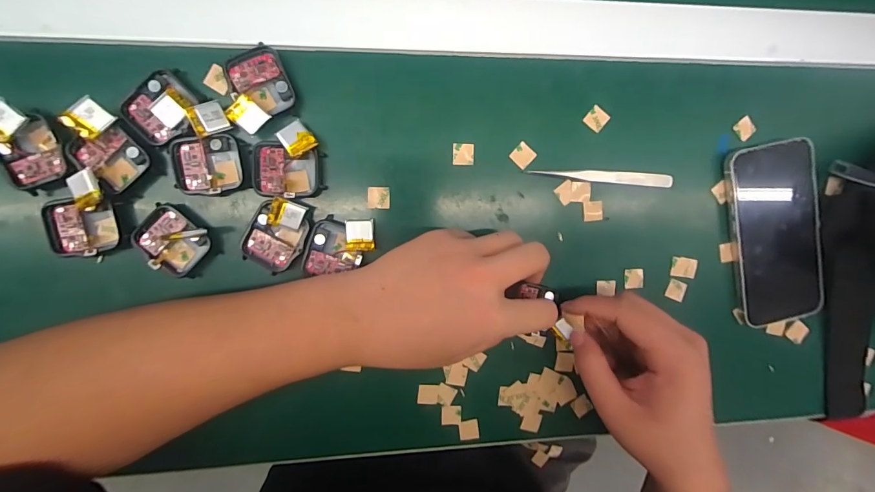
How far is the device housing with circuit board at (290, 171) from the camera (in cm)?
26.5
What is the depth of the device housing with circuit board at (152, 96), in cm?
25.1
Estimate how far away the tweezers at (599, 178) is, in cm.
29.8
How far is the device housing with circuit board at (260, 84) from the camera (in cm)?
25.8
